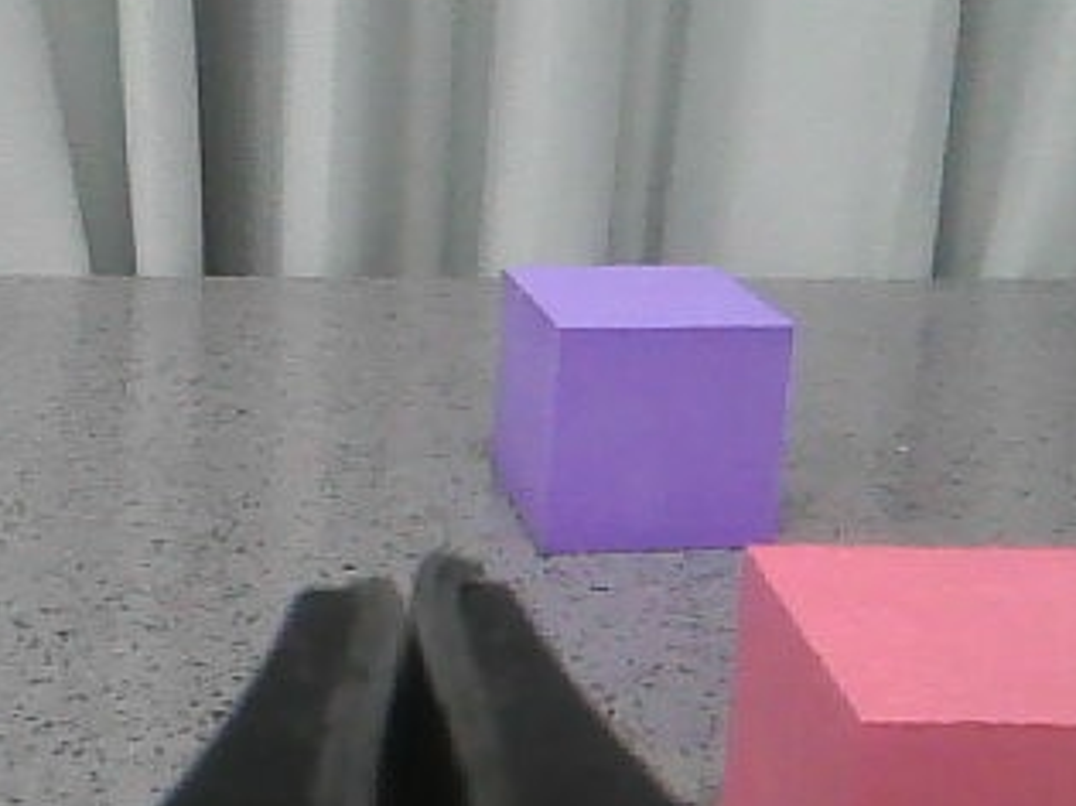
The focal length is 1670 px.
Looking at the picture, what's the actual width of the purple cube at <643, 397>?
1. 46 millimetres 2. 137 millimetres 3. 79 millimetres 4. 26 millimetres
3.

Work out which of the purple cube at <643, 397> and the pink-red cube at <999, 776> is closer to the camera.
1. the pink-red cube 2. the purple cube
1.

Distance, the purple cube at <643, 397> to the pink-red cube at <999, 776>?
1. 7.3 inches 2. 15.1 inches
1.

